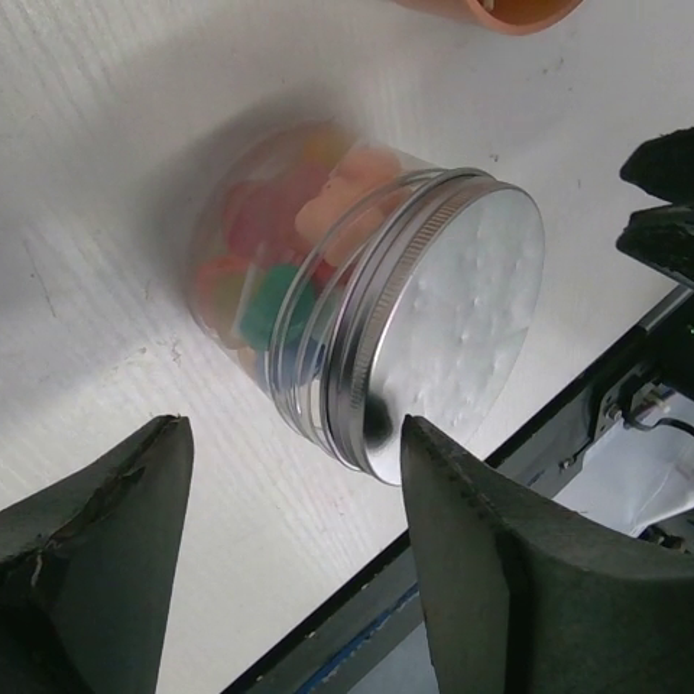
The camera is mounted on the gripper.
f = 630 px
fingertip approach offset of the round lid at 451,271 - 0.9in
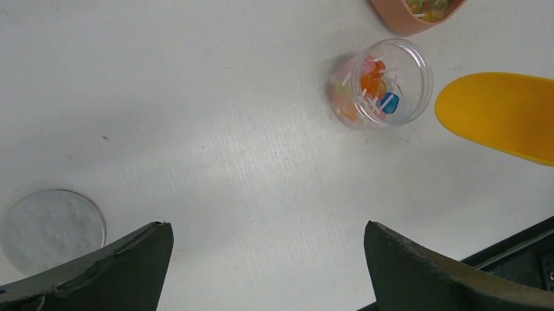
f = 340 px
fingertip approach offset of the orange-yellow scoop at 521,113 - 5.0in
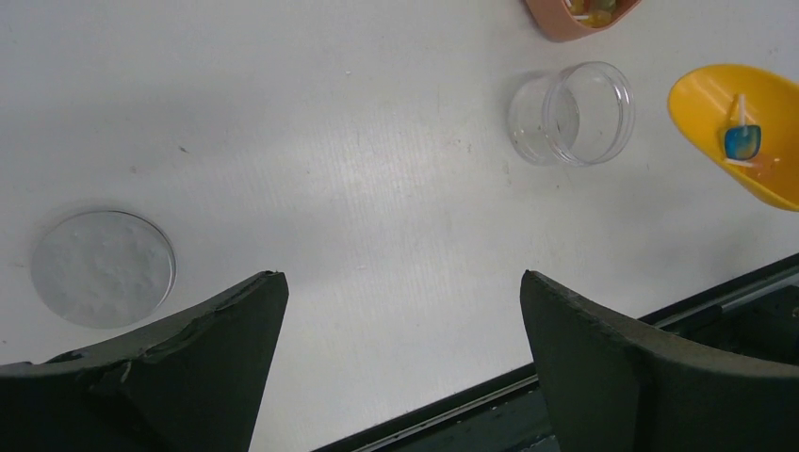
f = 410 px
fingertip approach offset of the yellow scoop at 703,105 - 5.5in
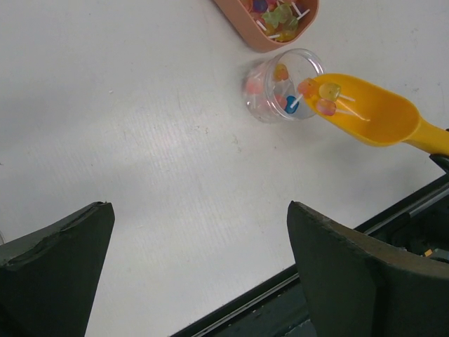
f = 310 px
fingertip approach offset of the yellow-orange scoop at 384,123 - 6.5in
